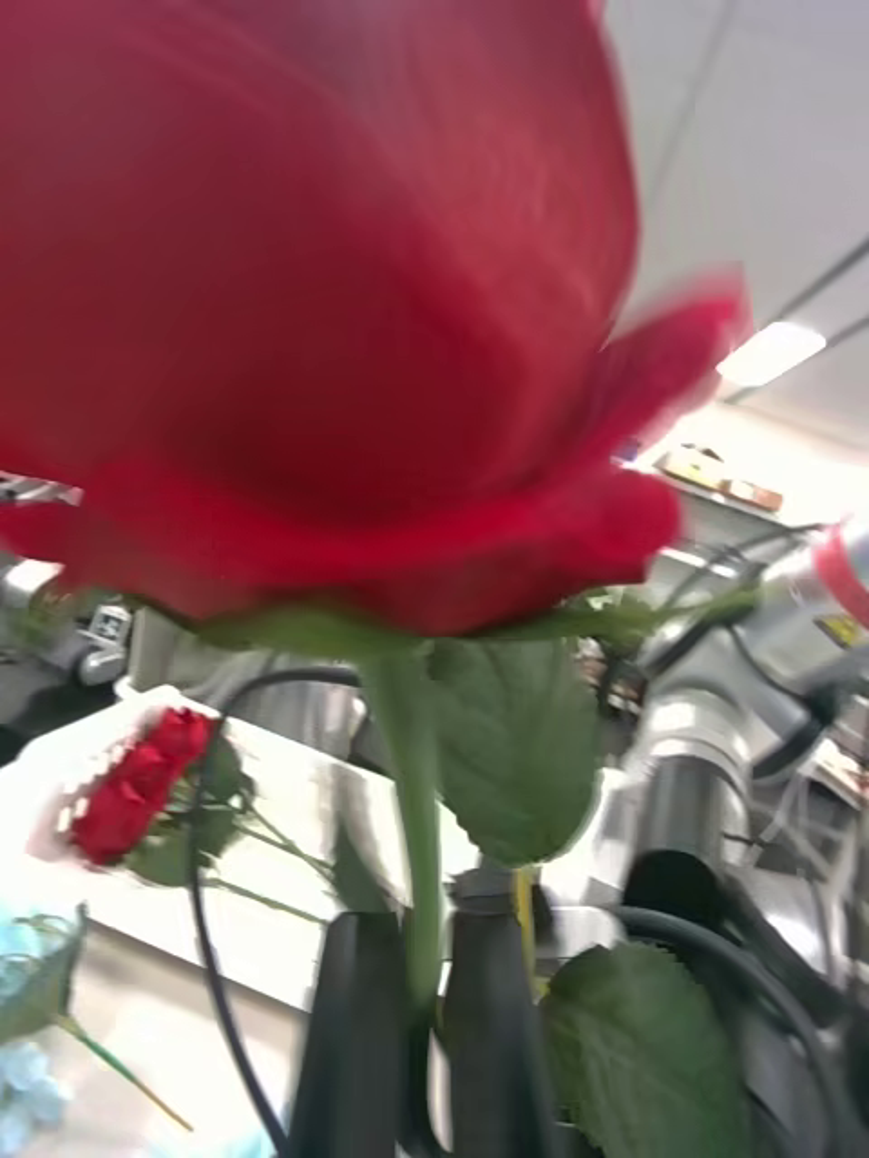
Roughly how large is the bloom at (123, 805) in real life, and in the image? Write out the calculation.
Actual span ≈ 15.8 cm
Edges: (87, 856), (190, 712)
Span in the image = √((190 − 87)² + (856 − 712)²) = 177 px
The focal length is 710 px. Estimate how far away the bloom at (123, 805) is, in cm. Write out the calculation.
Distance from the camera = focal length × actual span ÷ span in the image = 710 × 15.8 ÷ 177 = 63.4 cm
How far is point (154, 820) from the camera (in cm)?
67.2
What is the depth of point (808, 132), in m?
2.432
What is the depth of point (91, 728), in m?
0.667
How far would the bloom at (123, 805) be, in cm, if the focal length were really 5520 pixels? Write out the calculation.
Distance from the camera = focal length × actual span ÷ span in the image = 5520 × 15.8 ÷ 177 = 492.7 cm
